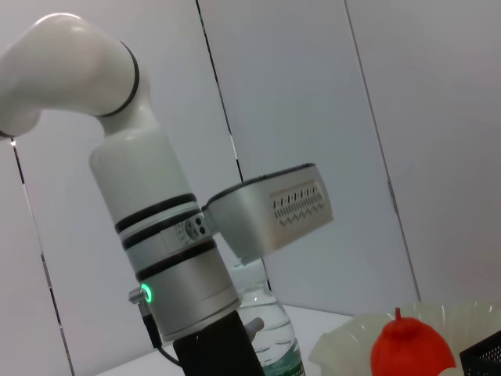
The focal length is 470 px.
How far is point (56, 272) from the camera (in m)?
0.841
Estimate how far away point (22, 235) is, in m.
0.823
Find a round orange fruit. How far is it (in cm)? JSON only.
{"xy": [410, 348], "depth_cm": 48.6}
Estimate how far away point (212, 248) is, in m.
0.330
